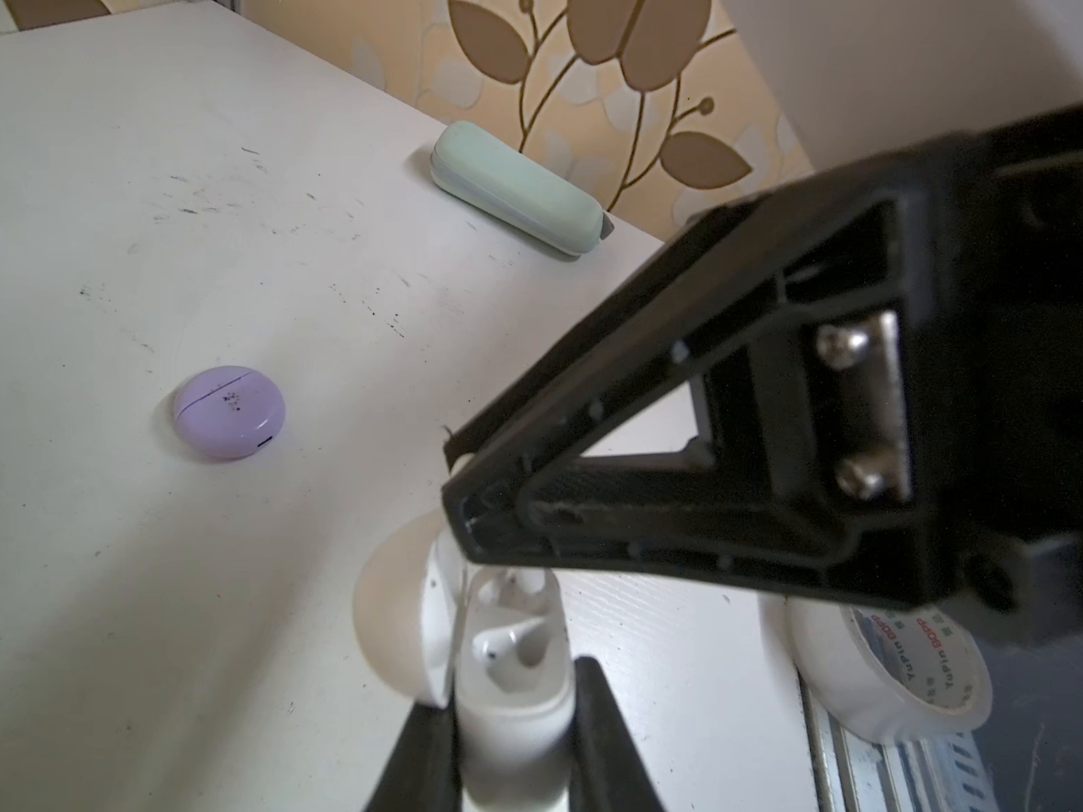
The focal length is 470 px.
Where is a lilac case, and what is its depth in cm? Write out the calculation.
Position in the image: (227, 405)
Opposite edges: (229, 366), (229, 458)
Size in pixels = 458 - 366 = 92 px
True size ~ 4.7 cm
Depth = focal length * true size / size in pixels = 470 * 4.7 / 92 = 24.0 cm
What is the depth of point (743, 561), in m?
0.082
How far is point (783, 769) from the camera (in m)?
0.254
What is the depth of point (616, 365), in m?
0.073
